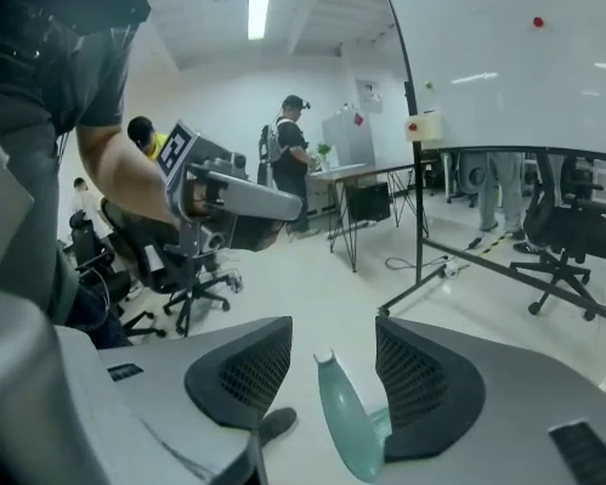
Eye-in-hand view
Quick one: the spot at (x=350, y=139) nearer the lens than the spot at (x=374, y=308)?
Answer:
No
what depth is the spot at (x=239, y=111) at
Measure in cm. A rough figure will do.
Answer:
246
How far is the spot at (x=316, y=62) from me, looking through this camera (cm)? A rough figure will do.
Answer:
236
How far from the spot at (x=248, y=133) is the spot at (x=350, y=139) (cm)? A rough figure will do.
Answer:
160
What's the depth of the spot at (x=248, y=133) in this frame (cm)? A rough figure will do.
Answer:
261
How far into the scene is the spot at (x=327, y=77), counting from the camera (cm)? A rough figure will do.
Answer:
248
What's the camera depth reading for the spot at (x=371, y=191) (cm)? A rough figure will do.
Answer:
228
